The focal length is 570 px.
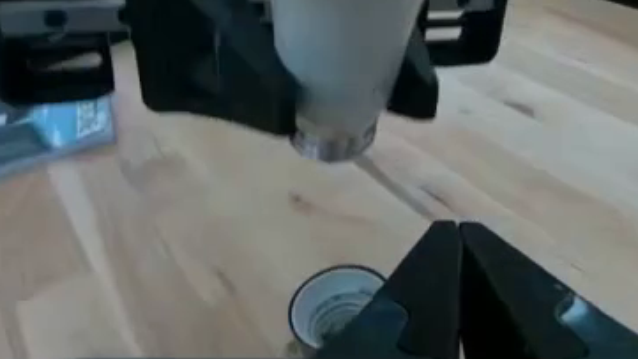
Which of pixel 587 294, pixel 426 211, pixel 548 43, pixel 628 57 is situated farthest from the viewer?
pixel 548 43

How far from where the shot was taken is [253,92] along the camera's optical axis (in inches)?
5.92

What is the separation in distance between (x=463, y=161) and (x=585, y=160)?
3.32 inches

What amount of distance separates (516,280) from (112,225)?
1.216 ft

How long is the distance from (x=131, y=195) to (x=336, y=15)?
0.341m

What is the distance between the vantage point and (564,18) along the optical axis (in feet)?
1.793

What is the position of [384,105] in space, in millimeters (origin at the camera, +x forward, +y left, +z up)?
(152, -18, 20)

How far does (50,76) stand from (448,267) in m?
0.171

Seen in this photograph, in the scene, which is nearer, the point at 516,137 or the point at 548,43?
the point at 516,137

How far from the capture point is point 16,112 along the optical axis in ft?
1.811

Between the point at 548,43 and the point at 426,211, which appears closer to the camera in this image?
the point at 426,211

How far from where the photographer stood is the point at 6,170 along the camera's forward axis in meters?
0.483

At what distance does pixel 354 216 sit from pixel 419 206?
4.3 centimetres

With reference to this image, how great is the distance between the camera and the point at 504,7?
223mm

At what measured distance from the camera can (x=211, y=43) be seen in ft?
0.573

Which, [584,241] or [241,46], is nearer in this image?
[241,46]

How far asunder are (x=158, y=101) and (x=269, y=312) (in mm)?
167

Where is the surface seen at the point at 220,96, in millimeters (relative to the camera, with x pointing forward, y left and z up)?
(172, 28, 25)

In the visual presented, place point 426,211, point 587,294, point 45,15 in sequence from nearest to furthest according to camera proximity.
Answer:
point 45,15
point 587,294
point 426,211

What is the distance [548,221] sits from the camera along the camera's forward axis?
33.5 cm

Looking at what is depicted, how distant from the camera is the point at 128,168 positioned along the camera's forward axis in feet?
1.506

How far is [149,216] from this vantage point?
41.0cm

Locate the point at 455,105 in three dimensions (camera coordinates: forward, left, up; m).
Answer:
(0.453, -0.111, 0.061)
